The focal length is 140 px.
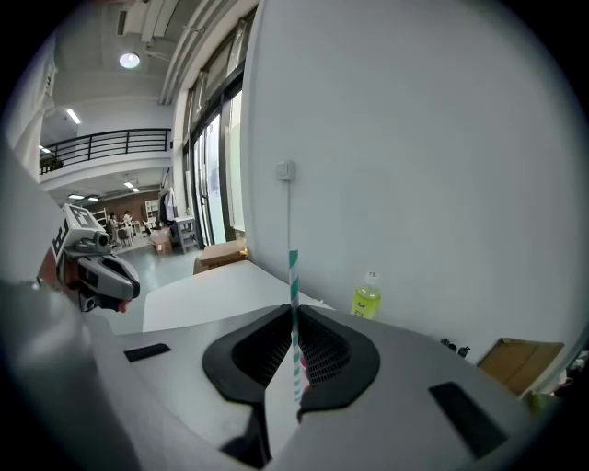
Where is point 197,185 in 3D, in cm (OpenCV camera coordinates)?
(-183.6, -93.2, 219.4)

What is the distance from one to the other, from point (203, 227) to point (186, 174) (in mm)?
1531

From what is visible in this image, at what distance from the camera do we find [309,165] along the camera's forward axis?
0.516m

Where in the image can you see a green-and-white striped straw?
(293, 303)

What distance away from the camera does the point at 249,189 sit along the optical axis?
2.498ft

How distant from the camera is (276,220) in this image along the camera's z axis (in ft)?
2.294

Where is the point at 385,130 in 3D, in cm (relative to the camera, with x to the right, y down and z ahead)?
(27.1, -32.1, 32.1)

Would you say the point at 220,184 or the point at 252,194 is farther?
the point at 220,184

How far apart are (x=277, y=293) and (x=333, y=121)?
0.689 m

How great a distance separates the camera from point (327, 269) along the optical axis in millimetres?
572

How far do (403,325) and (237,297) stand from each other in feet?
2.145

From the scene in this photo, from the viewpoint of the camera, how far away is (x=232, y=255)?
2.712 ft

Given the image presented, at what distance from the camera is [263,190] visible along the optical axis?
27.82 inches

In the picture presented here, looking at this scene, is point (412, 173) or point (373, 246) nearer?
point (412, 173)

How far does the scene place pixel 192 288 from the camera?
0.542 meters

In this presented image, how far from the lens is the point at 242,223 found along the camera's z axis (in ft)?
4.830

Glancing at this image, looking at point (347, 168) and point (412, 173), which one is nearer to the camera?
point (412, 173)

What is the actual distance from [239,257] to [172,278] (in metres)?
1.848
